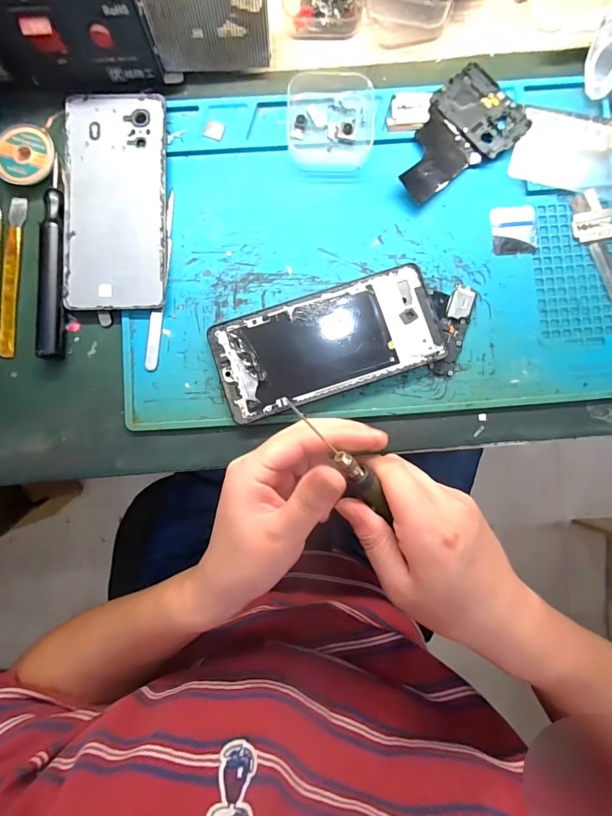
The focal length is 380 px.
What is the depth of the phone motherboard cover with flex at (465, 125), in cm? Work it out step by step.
Opposite edges: (402, 184), (504, 93)
Real size parallel to the image plane ~ 10.3 cm
Apparent size = sqrt((504 - 402)**2 + (184 - 93)**2) = 137 px
Distance = focal length * real size / apparent size = 380 * 10.3 / 137 = 28.6 cm
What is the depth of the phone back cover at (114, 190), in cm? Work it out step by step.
Opposite edges: (114, 95), (114, 310)
Real size parallel to the image plane ~ 15.9 cm
Apparent size = 310 - 95 = 215 px
Distance = focal length * real size / apparent size = 380 * 15.9 / 215 = 28.1 cm
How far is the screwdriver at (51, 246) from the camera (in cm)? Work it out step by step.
Opposite edges: (55, 158), (54, 358)
Real size parallel to the image plane ~ 14.5 cm
Apparent size = sqrt((55 - 54)**2 + (358 - 158)**2) = 200 px
Distance = focal length * real size / apparent size = 380 * 14.5 / 200 = 27.6 cm
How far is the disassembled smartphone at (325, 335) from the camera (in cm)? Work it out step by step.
Opposite edges: (219, 377), (431, 306)
Real size parallel to the image plane ~ 16.4 cm
Apparent size = sqrt((431 - 219)**2 + (377 - 306)**2) = 224 px
Distance = focal length * real size / apparent size = 380 * 16.4 / 224 = 27.8 cm
